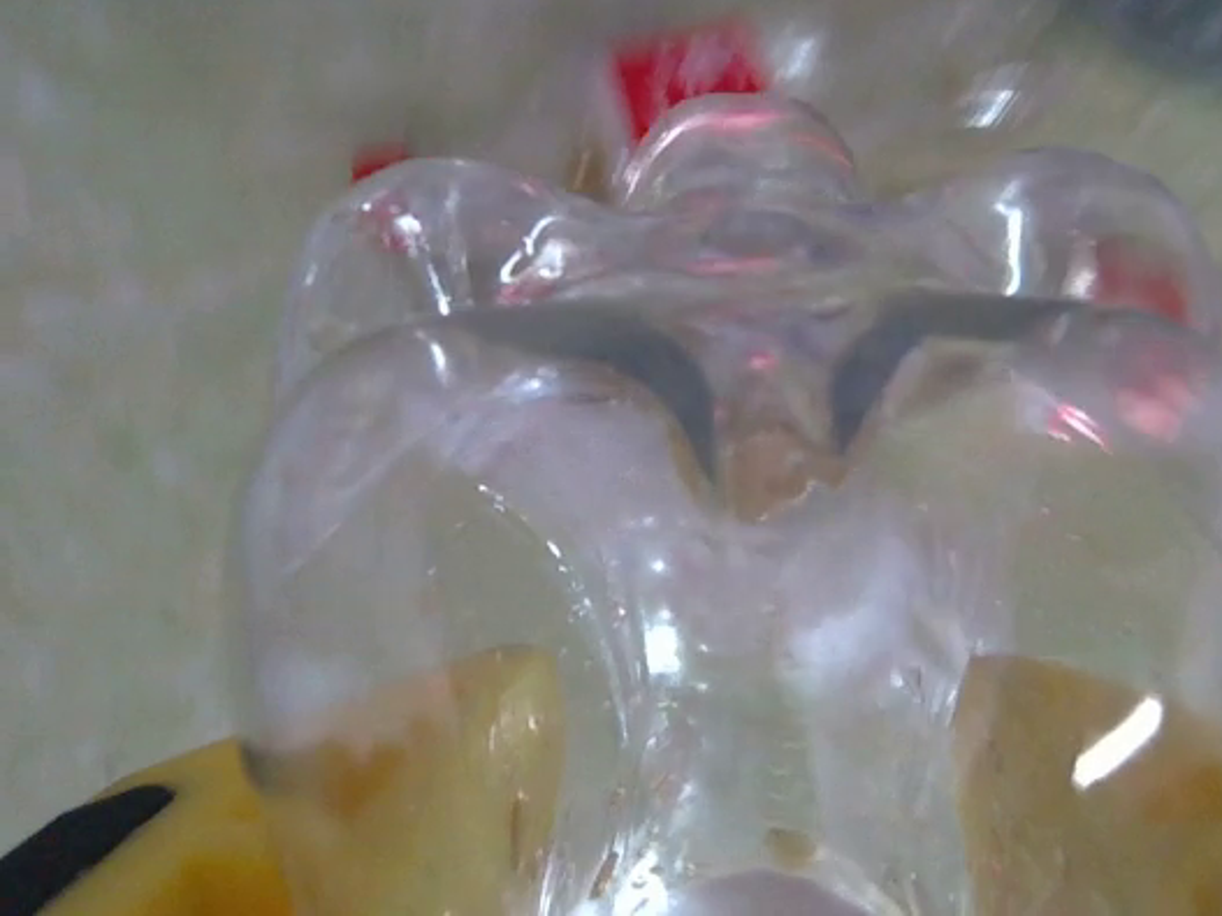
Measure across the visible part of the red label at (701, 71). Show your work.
Real size ~ 4.6 cm
Opposite edges: (618, 97), (757, 54)
Size in pixels = sqrt((757 - 618)**2 + (97 - 54)**2) = 145 px
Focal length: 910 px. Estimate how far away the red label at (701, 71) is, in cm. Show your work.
Distance from the camera = focal length * real size / size in pixels = 910 * 4.6 / 145 = 28.9 cm
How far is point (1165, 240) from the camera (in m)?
0.368
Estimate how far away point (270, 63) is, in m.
0.314
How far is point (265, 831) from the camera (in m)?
0.058
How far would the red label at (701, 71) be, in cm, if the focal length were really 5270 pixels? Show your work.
Distance from the camera = focal length * real size / size in pixels = 5270 * 4.6 / 145 = 167.2 cm
